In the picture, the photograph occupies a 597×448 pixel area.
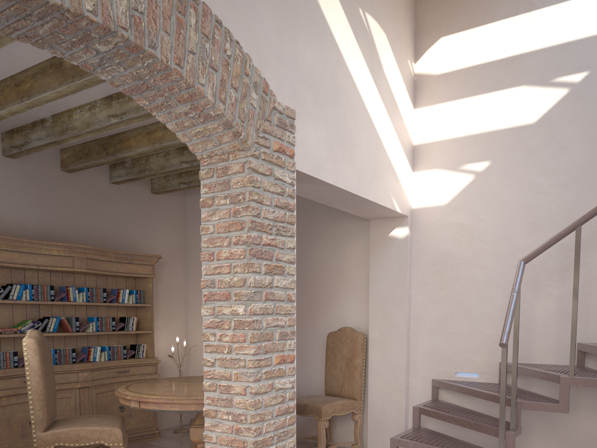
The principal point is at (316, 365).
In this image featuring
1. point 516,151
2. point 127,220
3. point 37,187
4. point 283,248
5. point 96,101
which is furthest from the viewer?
point 127,220

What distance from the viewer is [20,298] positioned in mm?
4549

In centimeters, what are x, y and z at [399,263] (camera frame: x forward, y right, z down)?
(486, 76, -94)

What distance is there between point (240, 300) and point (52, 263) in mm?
2609

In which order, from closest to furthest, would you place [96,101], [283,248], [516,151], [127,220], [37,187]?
1. [283,248]
2. [96,101]
3. [516,151]
4. [37,187]
5. [127,220]

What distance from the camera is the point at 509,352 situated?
4483mm

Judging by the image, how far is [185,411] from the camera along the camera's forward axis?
12.6 ft

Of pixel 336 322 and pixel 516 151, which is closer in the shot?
pixel 516 151

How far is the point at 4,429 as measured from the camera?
4.42 meters

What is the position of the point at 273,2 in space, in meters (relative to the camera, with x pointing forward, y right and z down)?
(3.00, -0.25, -2.06)

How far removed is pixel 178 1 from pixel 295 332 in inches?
70.4

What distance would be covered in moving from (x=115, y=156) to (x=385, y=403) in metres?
3.27

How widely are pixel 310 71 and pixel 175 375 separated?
3.97 metres

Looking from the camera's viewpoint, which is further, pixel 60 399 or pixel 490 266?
pixel 60 399

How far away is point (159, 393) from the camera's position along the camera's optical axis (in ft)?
13.3

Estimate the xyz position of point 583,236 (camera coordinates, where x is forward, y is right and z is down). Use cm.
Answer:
(412, 208, -100)

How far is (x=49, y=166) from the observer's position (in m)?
4.93

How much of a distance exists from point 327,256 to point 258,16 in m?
2.63

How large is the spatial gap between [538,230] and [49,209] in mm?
4366

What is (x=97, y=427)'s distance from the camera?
3.74 metres

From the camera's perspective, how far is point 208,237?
3.10 m

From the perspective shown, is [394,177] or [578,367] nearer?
[578,367]

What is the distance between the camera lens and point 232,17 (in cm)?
273
